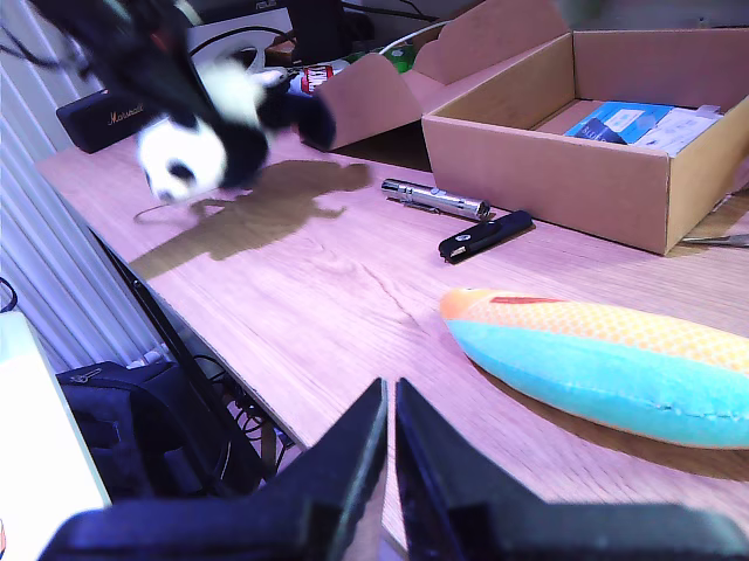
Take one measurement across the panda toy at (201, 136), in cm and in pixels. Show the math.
Physical span ≈ 14.5 cm
Edges: (142, 166), (292, 93)
Span in pixels = √((292 − 142)² + (166 − 93)²) = 167 px
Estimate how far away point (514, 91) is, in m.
0.495
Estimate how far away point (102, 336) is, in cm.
127.3
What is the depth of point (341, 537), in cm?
7.2
